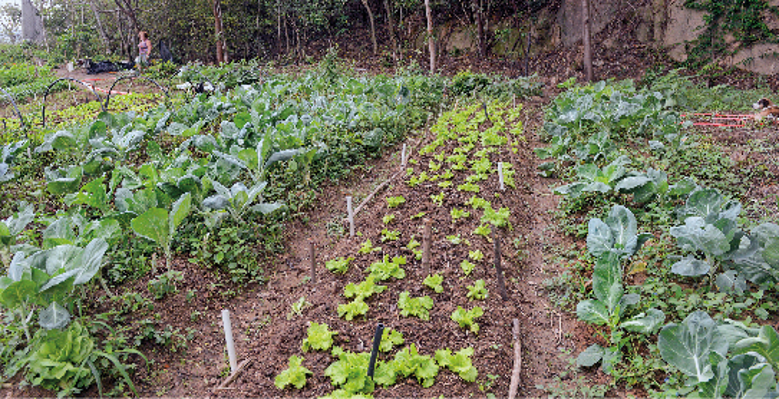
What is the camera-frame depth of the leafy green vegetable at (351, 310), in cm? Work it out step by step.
Edges: (338, 315), (368, 305)
Physical size across the view ≈ 21.4 cm
Size in the image = sqrt((368 - 338)^2 + (315 - 305)^2) = 32 px
Focal length ≈ 480 px
Distance = focal length * physical size / size in the image = 480 * 21.4 / 32 = 321.0 cm
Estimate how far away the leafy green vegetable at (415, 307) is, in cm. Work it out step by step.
Edges: (397, 301), (432, 308)
Physical size across the view ≈ 24.2 cm
Size in the image = sqrt((432 - 397)^2 + (308 - 301)^2) = 36 px
Distance = focal length * physical size / size in the image = 480 * 24.2 / 36 = 322.7 cm
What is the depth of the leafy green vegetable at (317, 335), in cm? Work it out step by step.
Edges: (302, 340), (333, 340)
Physical size across the view ≈ 19.1 cm
Size in the image = 333 - 302 = 31 px
Distance = focal length * physical size / size in the image = 480 * 19.1 / 31 = 295.7 cm
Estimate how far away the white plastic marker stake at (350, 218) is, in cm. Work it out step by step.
Edges: (348, 195), (352, 236)
Physical size across the view ≈ 39.0 cm
Size in the image = sqrt((352 - 348)^2 + (236 - 195)^2) = 41 px
Distance = focal length * physical size / size in the image = 480 * 39.0 / 41 = 456.6 cm
